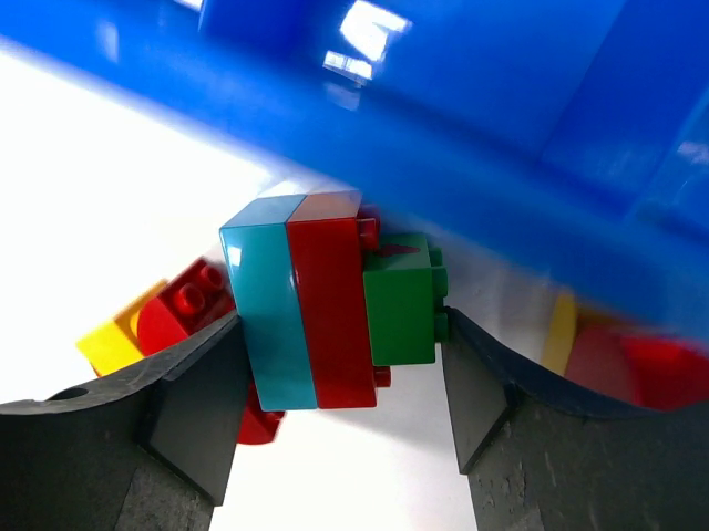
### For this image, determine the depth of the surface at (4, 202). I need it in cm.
~15.4 cm

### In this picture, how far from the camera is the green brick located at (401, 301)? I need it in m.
~0.118 m

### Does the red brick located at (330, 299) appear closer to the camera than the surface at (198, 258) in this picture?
Yes

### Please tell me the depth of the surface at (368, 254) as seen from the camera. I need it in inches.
~4.9 in

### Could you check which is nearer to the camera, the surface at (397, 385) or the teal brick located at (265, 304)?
The teal brick located at (265, 304)

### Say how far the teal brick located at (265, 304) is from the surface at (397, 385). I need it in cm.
~7.2 cm

